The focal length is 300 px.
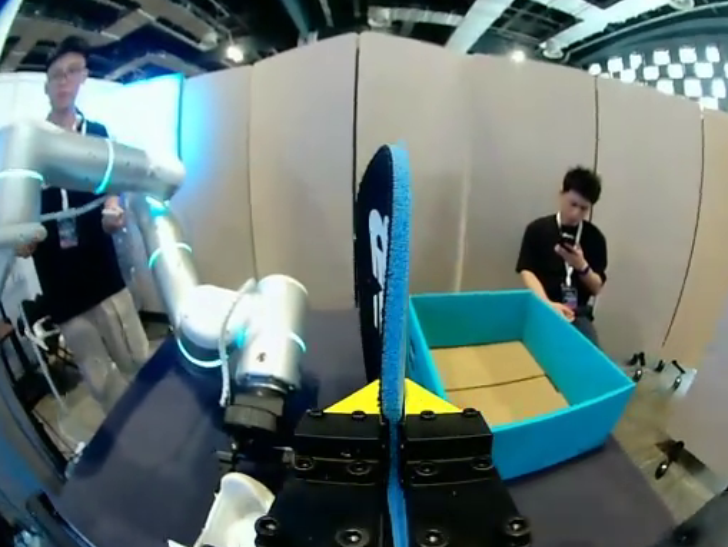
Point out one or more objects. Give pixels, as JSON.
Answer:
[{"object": "insole", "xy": [385, 248]}]

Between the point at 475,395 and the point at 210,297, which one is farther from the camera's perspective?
the point at 475,395

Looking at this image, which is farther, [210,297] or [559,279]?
[559,279]

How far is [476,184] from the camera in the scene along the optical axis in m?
1.59

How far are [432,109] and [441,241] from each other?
76.2cm

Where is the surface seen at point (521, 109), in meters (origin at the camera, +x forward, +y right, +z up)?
(1.347, 0.864, 0.932)

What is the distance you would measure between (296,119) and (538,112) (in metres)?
1.37

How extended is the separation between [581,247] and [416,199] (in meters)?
0.92

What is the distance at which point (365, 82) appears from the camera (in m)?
1.30

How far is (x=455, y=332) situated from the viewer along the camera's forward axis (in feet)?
2.14

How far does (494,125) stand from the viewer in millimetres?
1433

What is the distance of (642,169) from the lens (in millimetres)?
1123

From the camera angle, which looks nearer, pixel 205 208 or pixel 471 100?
pixel 471 100

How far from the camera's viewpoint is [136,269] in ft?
6.25

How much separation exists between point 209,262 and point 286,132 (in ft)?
3.46

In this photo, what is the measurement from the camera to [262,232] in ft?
6.25

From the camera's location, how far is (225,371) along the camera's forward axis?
39.4 cm

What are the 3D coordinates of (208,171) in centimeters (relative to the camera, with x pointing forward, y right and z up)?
(174.9, -106.0, 67.3)
